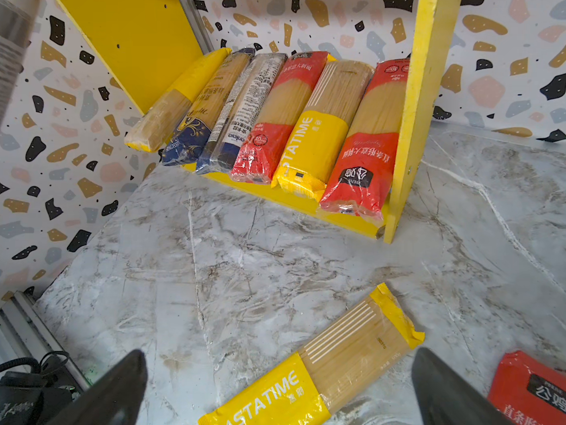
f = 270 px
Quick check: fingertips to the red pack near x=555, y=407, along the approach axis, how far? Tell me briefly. Still 4.1 inches.
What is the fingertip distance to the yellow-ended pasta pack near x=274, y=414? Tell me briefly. 12.8 inches, roughly.
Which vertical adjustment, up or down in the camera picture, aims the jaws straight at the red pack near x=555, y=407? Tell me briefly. Down, as the camera sees it.
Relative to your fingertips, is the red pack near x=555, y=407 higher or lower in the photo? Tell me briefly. The red pack near x=555, y=407 is lower in the photo.
